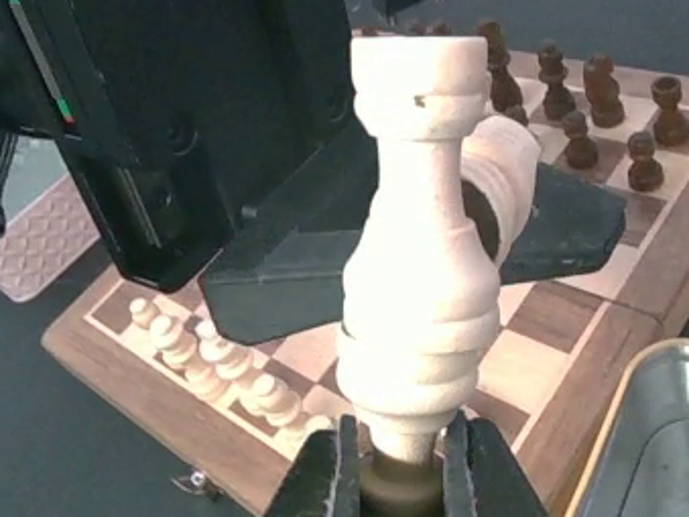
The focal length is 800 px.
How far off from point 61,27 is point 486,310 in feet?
0.284

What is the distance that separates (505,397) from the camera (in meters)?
0.310

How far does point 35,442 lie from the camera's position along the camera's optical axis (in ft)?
1.401

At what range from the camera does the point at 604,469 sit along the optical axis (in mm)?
261

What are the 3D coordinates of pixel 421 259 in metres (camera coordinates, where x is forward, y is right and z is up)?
(0.078, 0.008, 0.000)

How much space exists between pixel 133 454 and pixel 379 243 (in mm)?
346

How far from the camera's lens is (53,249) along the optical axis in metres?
0.512

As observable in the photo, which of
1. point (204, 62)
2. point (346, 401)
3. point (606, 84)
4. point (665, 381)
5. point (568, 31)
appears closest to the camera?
point (204, 62)

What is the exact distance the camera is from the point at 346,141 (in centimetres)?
18.1

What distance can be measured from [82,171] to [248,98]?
1.44 inches

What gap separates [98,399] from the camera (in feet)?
1.415

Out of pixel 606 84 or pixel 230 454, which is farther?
pixel 606 84

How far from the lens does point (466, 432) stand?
3.44 inches

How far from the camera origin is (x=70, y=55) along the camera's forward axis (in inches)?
5.14

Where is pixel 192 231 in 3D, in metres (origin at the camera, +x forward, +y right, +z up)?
(0.172, -0.032, 0.006)

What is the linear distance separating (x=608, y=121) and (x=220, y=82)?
0.906 ft

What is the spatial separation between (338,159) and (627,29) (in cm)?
36.5

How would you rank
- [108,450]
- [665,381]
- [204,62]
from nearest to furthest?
[204,62], [665,381], [108,450]

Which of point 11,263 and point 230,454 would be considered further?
point 11,263

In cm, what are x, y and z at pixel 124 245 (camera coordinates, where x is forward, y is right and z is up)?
(16.6, -4.5, 0.3)

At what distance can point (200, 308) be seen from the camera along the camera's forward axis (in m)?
0.411

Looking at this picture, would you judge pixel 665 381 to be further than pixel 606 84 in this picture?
No

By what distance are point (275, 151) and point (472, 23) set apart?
40.5 cm
